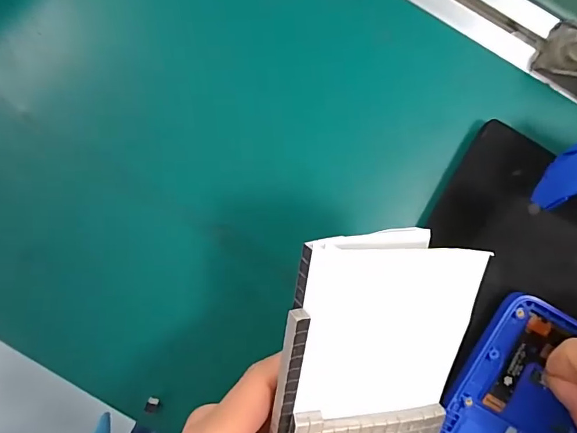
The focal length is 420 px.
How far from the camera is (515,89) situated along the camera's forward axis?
0.845 feet

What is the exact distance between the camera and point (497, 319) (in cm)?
21.5

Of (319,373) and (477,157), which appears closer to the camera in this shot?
(319,373)

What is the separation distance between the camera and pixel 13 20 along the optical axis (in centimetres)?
25.9

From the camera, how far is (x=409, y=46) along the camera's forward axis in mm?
263

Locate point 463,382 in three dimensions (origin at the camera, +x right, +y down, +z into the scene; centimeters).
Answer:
(8.7, 8.1, 21.7)

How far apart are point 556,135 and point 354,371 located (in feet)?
0.623

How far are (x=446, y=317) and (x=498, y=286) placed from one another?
0.053m

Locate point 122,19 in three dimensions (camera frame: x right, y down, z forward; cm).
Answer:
(-11.3, -13.5, 27.4)

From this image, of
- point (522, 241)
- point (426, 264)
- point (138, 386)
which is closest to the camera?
point (426, 264)

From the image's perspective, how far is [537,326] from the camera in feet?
0.711

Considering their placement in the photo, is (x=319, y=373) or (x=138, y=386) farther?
(x=138, y=386)

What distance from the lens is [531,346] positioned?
0.714 ft

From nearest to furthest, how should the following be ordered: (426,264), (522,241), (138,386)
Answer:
(426,264) < (522,241) < (138,386)

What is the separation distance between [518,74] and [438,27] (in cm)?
5.7

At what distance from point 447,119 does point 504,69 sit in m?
0.044

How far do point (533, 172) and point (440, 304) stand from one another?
0.118 meters

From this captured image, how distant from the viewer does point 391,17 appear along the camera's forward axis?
25.7 centimetres

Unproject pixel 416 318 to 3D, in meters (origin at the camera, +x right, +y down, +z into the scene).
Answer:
(0.055, 0.043, 0.185)

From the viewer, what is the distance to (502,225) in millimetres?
215

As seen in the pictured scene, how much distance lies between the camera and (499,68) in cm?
25.6

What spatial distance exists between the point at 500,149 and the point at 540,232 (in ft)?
0.197

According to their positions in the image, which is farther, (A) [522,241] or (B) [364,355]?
(A) [522,241]
